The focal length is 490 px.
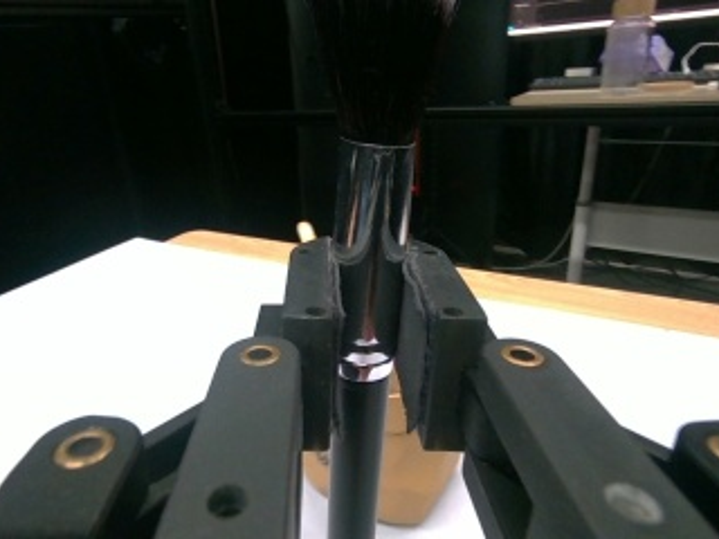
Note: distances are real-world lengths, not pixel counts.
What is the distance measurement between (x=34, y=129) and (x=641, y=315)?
1.280m

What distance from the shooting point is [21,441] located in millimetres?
293

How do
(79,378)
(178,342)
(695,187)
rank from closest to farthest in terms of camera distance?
(79,378), (178,342), (695,187)

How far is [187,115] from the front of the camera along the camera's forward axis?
1465mm

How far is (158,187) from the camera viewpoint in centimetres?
144.3

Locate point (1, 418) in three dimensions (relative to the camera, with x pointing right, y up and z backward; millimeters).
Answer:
(-244, -102, -313)

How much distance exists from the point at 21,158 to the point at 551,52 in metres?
1.554

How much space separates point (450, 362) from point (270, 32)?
1.477 m

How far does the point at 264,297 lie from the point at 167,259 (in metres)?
0.175

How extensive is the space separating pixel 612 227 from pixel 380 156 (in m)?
1.694

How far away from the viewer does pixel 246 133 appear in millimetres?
1490

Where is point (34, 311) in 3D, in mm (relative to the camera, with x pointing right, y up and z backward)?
(-321, -41, -459)

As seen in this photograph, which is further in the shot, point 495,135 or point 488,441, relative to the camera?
point 495,135

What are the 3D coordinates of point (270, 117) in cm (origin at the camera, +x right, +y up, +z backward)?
(-24.8, 42.2, -134.1)

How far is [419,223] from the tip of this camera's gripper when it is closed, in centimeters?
186.8

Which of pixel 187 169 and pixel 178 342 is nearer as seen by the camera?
pixel 178 342

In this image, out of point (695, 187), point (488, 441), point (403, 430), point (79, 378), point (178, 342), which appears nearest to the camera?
point (488, 441)

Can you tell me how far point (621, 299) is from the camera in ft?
1.480

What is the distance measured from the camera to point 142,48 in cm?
130.4

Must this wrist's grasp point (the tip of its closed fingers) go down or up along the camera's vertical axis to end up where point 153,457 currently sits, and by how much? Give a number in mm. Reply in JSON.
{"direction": "down", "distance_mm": 18}

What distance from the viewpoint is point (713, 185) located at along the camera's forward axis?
1444 millimetres

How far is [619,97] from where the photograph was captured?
1.057 metres

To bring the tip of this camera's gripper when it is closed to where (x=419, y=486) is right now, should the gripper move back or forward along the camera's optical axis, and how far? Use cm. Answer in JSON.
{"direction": "forward", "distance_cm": 10.4}

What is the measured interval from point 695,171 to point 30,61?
69.88 inches

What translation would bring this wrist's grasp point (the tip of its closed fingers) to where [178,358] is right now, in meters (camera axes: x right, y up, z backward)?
(-0.141, -0.062, -0.257)

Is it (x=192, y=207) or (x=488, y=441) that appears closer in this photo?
(x=488, y=441)

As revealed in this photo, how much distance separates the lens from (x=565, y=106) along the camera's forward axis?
0.980m
